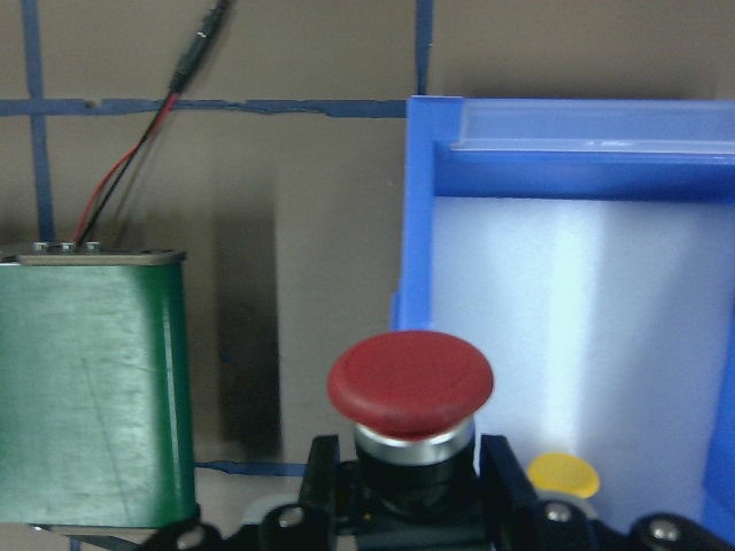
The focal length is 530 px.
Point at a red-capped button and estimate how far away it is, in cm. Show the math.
Location: (407, 385)
Endpoints: (327, 385), (492, 385)
Apparent size = 492 - 327 = 165 px
Real size ≈ 4.0 cm
Distance = focal length · real size / apparent size = 530 · 4.0 / 165 = 12.8 cm
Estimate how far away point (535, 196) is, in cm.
30.0
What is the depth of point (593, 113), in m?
0.26
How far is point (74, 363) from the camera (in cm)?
28.7
